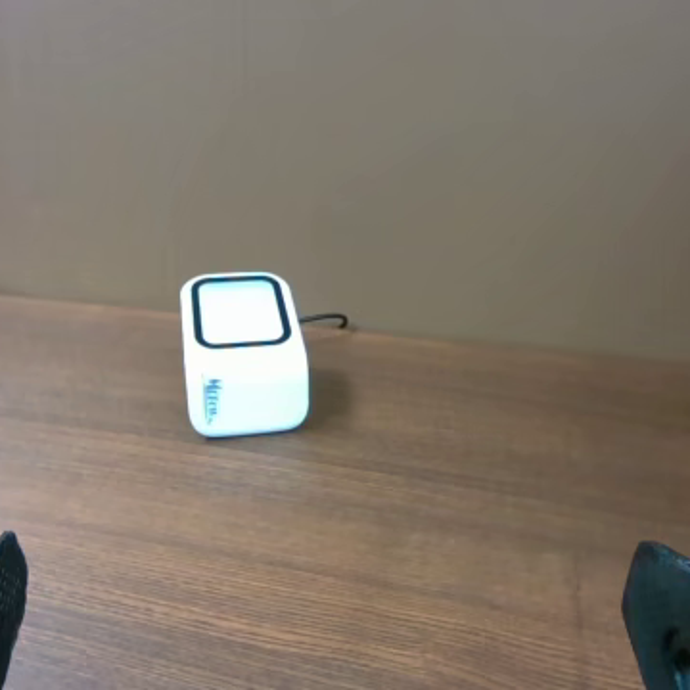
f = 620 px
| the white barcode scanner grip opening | 9.0cm |
